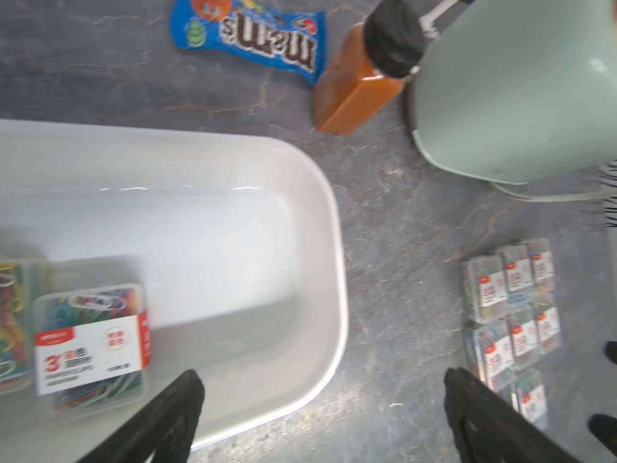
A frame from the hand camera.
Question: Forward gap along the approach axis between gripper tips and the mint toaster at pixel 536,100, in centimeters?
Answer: About 15.4 centimeters, forward only.

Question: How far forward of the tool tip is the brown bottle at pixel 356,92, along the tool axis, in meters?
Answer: Approximately 0.152 meters.

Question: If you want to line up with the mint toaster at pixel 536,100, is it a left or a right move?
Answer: Looks like right.

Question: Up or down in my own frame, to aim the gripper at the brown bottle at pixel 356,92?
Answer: It's up in the gripper's frame.

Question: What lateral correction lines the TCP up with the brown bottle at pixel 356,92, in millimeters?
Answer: 24 millimeters right or so.

